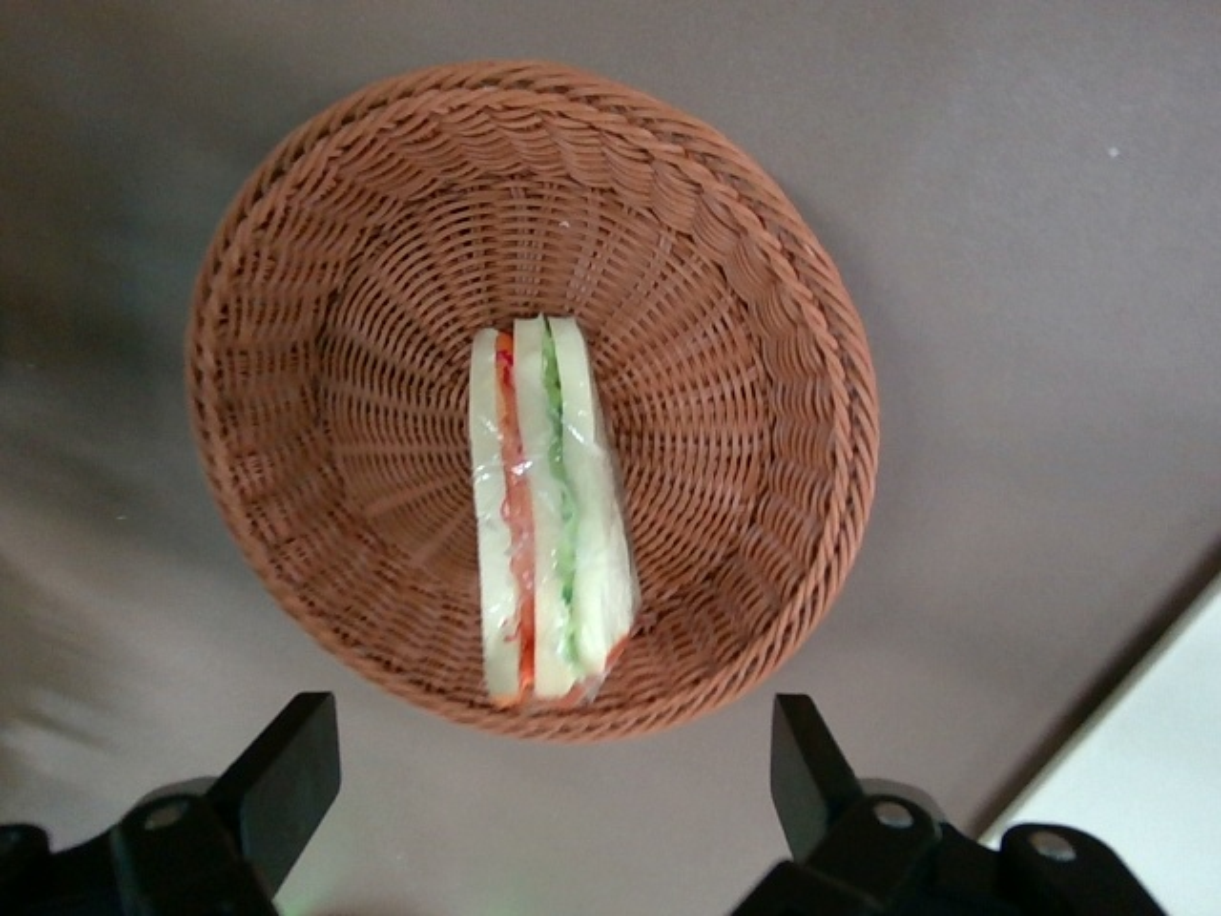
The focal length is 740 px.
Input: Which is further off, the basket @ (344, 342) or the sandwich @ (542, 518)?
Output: the basket
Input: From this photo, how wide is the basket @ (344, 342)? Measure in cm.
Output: Close to 28.6 cm.
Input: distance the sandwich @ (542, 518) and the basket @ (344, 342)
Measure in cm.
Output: Around 14.6 cm.
